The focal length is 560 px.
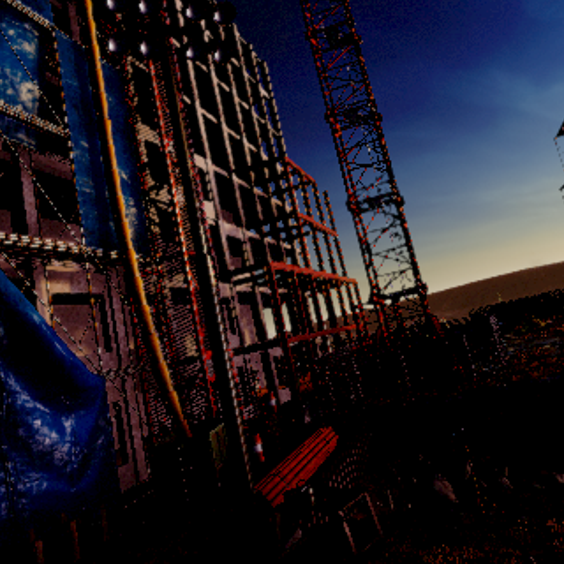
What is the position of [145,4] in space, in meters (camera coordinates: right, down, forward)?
(-2.92, -5.96, 11.65)

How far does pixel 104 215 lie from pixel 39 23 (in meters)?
6.84

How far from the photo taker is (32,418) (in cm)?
1506

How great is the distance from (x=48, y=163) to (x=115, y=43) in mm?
17415

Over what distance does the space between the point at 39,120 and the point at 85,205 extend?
3.17 m

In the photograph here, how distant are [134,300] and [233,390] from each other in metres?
8.87

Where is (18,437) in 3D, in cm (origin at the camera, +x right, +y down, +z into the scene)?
(-633, 363, 1477)

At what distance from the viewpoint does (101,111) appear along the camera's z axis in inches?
802

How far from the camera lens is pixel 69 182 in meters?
22.3

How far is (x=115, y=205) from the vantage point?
20001mm

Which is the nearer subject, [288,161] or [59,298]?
[59,298]

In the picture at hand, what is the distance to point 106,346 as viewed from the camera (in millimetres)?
22241

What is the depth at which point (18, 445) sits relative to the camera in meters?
14.7

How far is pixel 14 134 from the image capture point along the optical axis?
57.3ft

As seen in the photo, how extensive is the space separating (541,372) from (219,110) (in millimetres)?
27263

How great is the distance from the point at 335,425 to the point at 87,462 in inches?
406

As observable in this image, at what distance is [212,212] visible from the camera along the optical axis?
3420cm

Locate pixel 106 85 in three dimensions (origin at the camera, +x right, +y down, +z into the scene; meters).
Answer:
(-6.87, -7.82, 21.96)

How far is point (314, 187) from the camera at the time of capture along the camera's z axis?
45.4 meters
